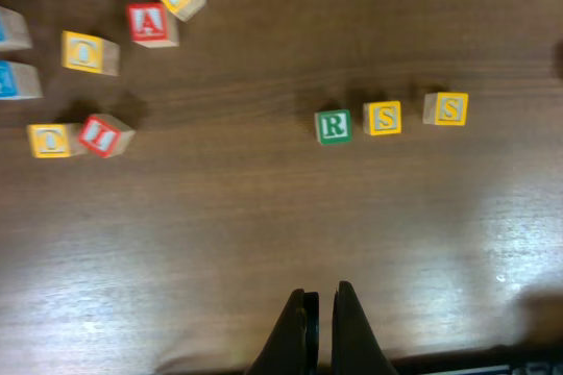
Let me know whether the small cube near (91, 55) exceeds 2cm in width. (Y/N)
Y

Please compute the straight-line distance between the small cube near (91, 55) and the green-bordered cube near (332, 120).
22.0cm

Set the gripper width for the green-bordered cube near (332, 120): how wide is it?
3.4cm

